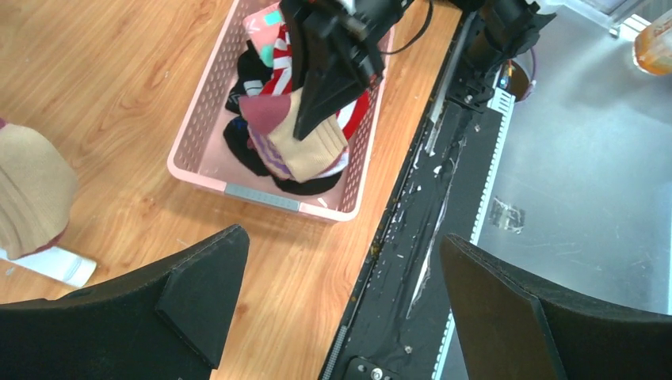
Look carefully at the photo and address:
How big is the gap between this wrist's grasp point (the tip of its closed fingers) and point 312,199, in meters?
0.306

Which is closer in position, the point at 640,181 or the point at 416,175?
the point at 416,175

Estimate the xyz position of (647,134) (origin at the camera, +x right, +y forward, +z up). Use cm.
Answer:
(57.9, 64.0, 11.1)

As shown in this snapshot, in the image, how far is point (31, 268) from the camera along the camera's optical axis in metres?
0.351

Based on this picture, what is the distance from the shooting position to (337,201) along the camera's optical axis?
0.458 m

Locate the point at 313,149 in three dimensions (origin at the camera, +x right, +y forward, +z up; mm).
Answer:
(-28, 334, 43)

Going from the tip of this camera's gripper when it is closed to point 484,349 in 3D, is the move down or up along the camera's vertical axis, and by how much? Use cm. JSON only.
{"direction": "down", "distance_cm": 2.8}

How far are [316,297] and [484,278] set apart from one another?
13.76 inches

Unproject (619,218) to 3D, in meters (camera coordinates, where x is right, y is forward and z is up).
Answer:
(0.465, 0.567, -0.041)

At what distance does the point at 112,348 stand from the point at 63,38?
0.556m

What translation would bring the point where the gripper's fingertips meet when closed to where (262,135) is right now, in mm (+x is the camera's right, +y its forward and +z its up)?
(-71, 161, 71)

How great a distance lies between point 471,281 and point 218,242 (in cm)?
8.6

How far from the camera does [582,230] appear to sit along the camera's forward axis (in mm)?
542

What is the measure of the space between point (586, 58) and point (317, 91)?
0.650m

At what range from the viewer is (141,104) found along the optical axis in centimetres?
44.7

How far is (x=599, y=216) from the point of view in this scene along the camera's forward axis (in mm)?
559

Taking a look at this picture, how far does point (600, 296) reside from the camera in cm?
51.5

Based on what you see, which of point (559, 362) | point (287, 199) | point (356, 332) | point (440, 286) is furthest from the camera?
point (440, 286)

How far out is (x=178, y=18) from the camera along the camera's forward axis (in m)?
0.495

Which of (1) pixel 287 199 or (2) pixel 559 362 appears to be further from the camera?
(1) pixel 287 199

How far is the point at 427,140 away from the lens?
52.8 centimetres

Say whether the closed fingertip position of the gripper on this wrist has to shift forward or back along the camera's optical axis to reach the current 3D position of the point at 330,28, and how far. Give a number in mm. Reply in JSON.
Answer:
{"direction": "forward", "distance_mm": 90}

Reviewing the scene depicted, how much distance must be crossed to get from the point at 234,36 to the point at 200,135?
14.3 centimetres

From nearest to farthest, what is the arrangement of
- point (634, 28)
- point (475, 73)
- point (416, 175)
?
point (416, 175), point (475, 73), point (634, 28)

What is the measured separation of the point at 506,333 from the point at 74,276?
16.62 inches

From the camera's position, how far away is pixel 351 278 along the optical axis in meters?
0.442

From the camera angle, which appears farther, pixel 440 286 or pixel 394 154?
pixel 394 154
